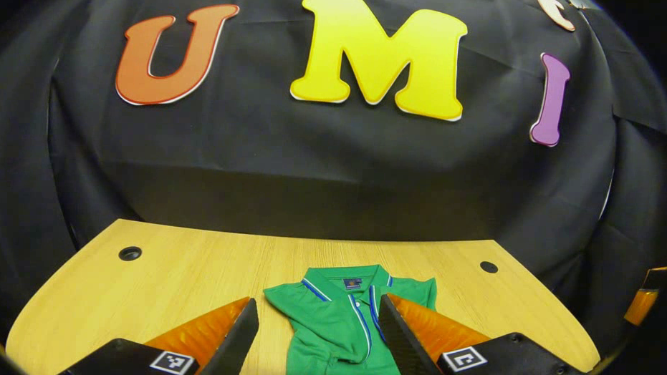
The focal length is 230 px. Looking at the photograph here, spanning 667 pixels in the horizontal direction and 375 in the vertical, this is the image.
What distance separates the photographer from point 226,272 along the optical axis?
346 millimetres

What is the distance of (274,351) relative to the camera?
0.690 ft

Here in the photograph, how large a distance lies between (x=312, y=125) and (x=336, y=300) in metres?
0.325

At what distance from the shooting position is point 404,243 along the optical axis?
497 mm

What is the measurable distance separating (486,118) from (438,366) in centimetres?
51.1

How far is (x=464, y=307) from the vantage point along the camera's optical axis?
0.998ft

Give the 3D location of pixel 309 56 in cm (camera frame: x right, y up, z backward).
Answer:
(-4.0, 26.5, -34.0)

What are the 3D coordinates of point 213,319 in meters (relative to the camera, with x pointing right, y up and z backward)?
(-0.065, -0.078, -0.091)

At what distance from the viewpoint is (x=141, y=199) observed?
0.369 m

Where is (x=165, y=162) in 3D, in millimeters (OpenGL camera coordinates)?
(-321, 67, -355)

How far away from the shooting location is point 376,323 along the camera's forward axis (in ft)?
0.880

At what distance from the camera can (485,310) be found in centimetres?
29.2

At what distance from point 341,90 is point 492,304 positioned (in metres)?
0.530

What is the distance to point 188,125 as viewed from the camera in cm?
34.5

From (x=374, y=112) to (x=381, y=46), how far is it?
0.508 feet

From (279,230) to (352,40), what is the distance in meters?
0.436

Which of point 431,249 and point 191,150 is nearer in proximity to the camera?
point 191,150

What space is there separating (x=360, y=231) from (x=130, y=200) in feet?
1.720

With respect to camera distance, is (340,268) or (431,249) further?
(431,249)

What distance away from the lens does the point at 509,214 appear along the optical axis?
47.9 cm
